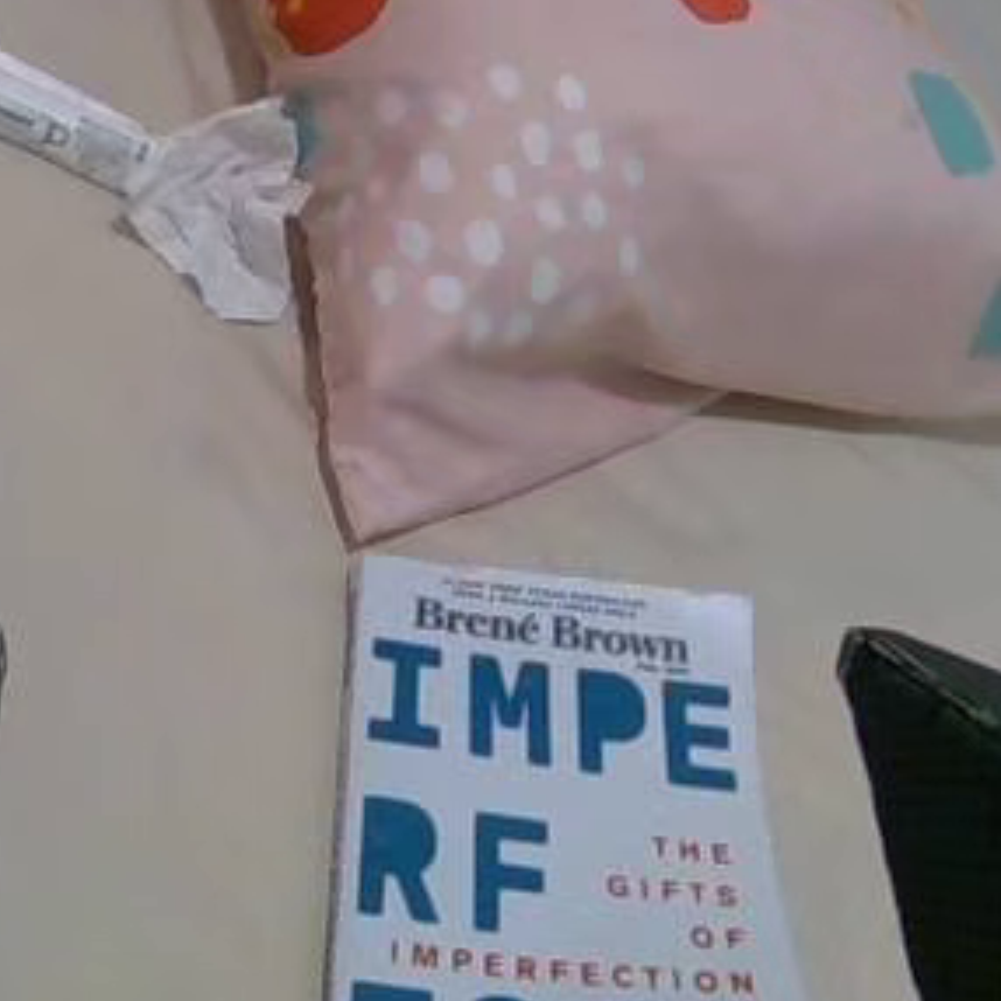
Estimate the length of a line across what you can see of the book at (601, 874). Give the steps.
Real size ≈ 15.0 cm
Opposite edges: (337, 855), (781, 888)
Size in pixels = sqrt((781 - 337)^2 + (888 - 855)^2) = 445 px
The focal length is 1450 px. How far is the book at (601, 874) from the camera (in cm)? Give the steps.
Depth = focal length * real size / size in pixels = 1450 * 15.0 / 445 = 48.9 cm
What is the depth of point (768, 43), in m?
0.599
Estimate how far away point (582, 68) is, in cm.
55.3
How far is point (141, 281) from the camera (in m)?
0.572
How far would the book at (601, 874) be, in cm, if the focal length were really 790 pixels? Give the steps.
Depth = focal length * real size / size in pixels = 790 * 15.0 / 445 = 26.6 cm
